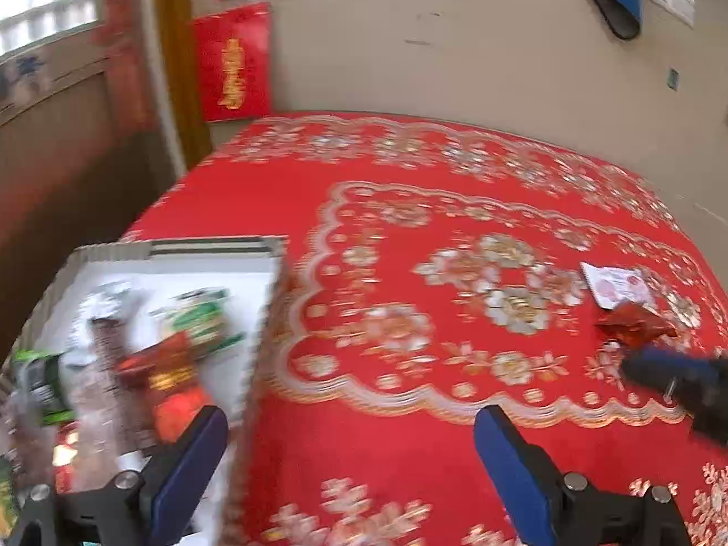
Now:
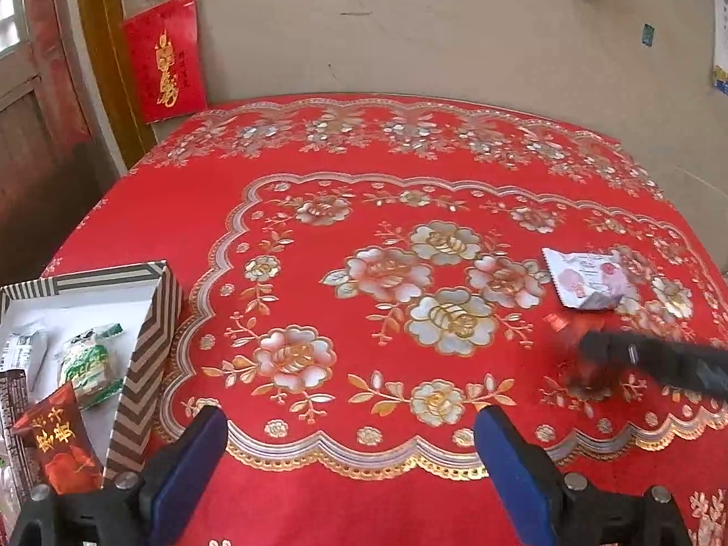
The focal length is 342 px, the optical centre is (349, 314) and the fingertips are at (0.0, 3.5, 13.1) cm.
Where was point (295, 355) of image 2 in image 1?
[398, 325]
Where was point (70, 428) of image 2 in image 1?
[190, 371]
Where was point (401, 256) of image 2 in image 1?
[473, 257]
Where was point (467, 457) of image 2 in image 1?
[538, 410]
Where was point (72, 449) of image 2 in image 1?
[188, 391]
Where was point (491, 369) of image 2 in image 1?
[549, 347]
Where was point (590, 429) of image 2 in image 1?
[623, 400]
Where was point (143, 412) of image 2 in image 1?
[261, 364]
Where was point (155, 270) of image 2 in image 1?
[269, 244]
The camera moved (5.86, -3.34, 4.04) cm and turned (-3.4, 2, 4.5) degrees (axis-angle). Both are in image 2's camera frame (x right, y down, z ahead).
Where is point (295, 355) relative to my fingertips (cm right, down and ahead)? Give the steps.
Match in image 1: (398, 325)
Lens distortion: small
With the camera's turn undone = (398, 325) rotated by (3.4, -2, -4.5) degrees = (386, 301)
Shift in x = 386 - 295 = 91 px
Pixels from centre = 386 - 349 = 37 px
Depth = (focal length · move right - pixels from centre · move ahead) / shift = (342 · 5.86 - 37 · 4.04) / 91 = (2004.12 - 149.48) / 91 = 1854.64 / 91 = 20.4 cm
Right of the camera = (x - centre x) · depth / focal length = (295 - 349) · 20.4 / 342 = -3.2 cm
Down from the camera = (y - centre y) · depth / focal length = (355 - 314) · 20.4 / 342 = 2.4 cm
Offset = (right, down, depth) - fingertips = (-3.2, 2.4, 20.4) - (0.0, 3.5, 13.1) = (-3.2, -1.1, 7.3) cm
Between the fingers? no
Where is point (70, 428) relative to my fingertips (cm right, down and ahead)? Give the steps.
Match in image 1: (190, 371)
Lens distortion: too large to triangulate
Depth by eye ≈ 13.1 cm
Right of the camera ≈ -15.0 cm
Down from the camera ≈ 6.1 cm
Offset = (right, down, depth) - fingertips = (-15.0, 6.1, 13.1) - (0.0, 3.5, 13.1) = (-15.0, 2.6, 0.0) cm
Between the fingers? no
